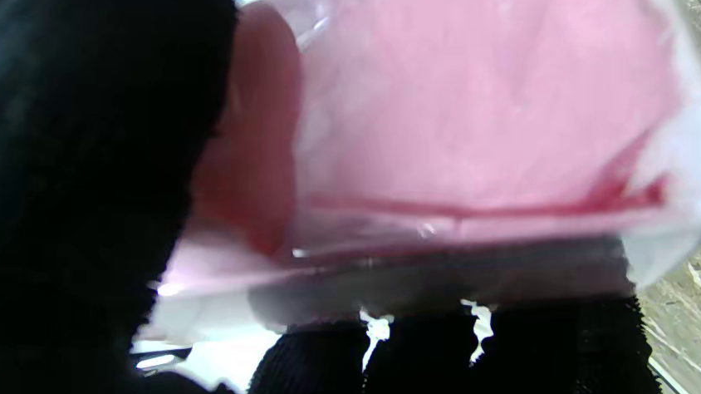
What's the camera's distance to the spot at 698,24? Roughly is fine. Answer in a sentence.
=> It's roughly 19 centimetres from the lens.
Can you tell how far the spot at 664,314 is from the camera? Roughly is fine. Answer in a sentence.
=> The depth is 37 centimetres.
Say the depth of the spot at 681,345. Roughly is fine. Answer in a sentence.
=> That's 37 centimetres.
